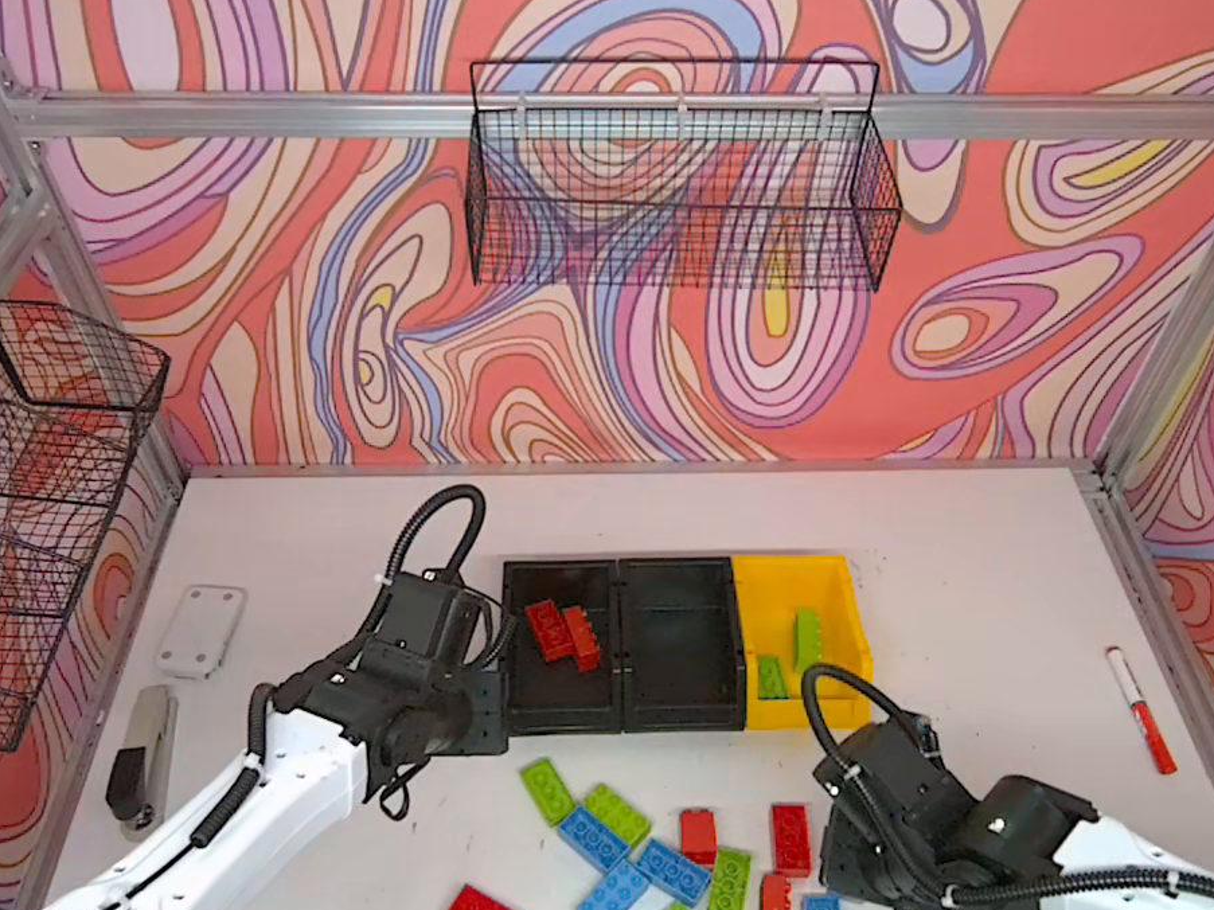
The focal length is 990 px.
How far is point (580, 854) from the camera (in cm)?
91.2
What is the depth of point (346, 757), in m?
0.559
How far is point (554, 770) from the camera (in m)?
0.963
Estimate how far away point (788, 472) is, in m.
1.276
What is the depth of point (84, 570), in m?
0.722
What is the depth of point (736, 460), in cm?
128.9
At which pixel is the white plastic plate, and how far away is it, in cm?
(206, 621), 107.3 cm
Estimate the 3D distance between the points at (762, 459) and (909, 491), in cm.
18.9
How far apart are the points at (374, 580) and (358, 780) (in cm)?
15.3
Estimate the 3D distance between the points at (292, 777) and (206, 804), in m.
0.046
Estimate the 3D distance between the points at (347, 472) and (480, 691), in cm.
60.7
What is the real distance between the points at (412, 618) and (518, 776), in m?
0.347
